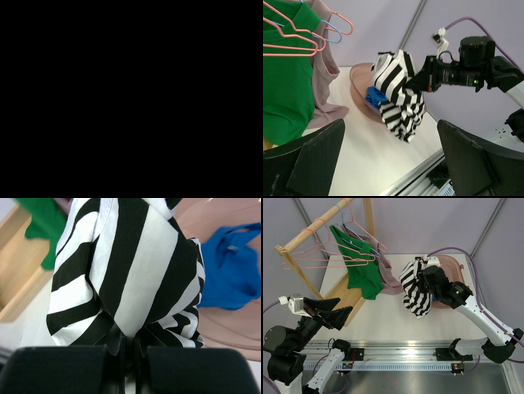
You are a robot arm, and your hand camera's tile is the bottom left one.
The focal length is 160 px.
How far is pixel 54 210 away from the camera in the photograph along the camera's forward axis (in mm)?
285

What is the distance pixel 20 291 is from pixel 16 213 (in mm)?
272

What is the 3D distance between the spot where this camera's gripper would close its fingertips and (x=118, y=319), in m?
0.061

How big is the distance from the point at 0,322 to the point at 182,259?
1.887 feet

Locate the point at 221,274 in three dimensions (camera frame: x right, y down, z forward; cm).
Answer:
(21.2, -5.5, 37.6)

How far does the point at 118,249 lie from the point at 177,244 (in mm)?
30

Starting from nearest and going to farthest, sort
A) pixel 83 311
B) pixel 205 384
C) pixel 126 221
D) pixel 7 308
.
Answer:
1. pixel 205 384
2. pixel 126 221
3. pixel 83 311
4. pixel 7 308

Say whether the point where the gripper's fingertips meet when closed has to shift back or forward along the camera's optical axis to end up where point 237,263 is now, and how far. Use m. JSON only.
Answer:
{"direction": "forward", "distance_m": 0.235}

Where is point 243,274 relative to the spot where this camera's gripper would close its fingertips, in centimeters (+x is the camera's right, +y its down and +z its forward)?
(27.3, -7.5, 23.4)

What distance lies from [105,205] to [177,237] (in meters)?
0.040

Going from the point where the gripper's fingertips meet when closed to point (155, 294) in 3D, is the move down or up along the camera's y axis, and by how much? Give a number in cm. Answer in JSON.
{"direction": "up", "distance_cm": 2.1}

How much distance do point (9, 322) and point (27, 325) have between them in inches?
2.11

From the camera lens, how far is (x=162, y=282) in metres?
0.086

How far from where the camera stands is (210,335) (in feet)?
1.219

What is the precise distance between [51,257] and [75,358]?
1.689 feet

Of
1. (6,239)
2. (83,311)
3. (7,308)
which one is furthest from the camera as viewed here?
(6,239)

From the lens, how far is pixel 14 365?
31 millimetres

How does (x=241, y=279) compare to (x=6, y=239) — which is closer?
(x=241, y=279)

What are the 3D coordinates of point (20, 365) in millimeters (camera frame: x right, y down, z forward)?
(-22, 13, 31)

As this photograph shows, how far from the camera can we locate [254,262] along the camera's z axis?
0.399m

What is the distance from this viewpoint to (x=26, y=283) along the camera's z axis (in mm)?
468

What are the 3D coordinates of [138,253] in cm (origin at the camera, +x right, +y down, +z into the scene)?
(0.3, -2.2, 7.9)

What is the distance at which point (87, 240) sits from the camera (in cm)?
8.7

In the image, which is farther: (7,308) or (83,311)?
(7,308)

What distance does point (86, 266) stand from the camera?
0.091 m

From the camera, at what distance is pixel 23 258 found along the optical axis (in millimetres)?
539

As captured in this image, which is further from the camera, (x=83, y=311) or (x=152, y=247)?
(x=83, y=311)
